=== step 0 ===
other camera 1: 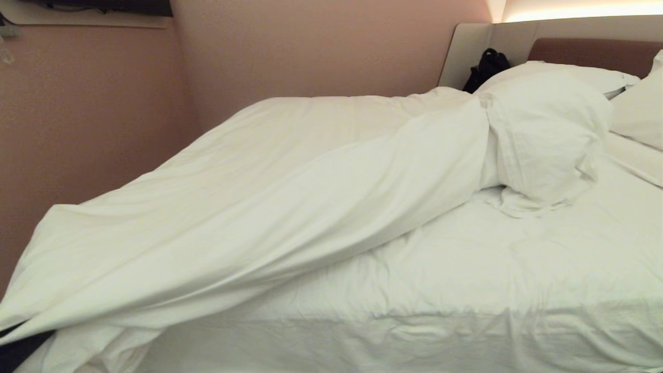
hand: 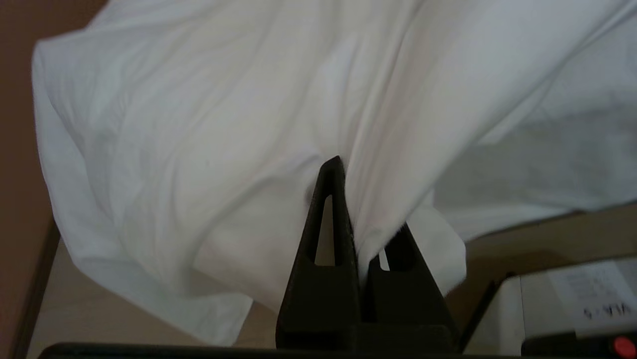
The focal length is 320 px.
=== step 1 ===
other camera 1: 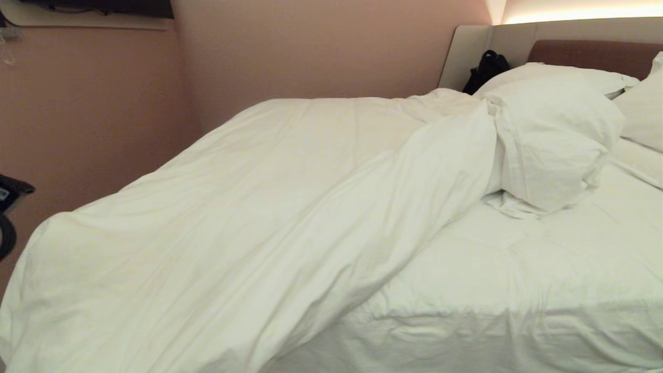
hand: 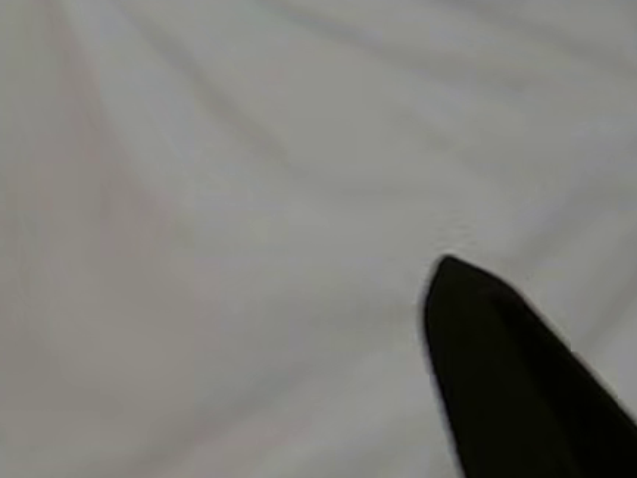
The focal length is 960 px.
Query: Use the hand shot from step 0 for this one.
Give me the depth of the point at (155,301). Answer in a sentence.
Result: Along the camera's viewing axis, the point at (155,301) is 44 centimetres out.
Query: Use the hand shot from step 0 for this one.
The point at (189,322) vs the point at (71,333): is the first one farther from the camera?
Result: no
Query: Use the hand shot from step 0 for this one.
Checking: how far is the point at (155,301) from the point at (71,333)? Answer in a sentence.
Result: The direct distance between the point at (155,301) and the point at (71,333) works out to 78 centimetres.
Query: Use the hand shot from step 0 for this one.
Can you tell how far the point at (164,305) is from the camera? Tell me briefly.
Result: The camera depth at the point at (164,305) is 45 centimetres.
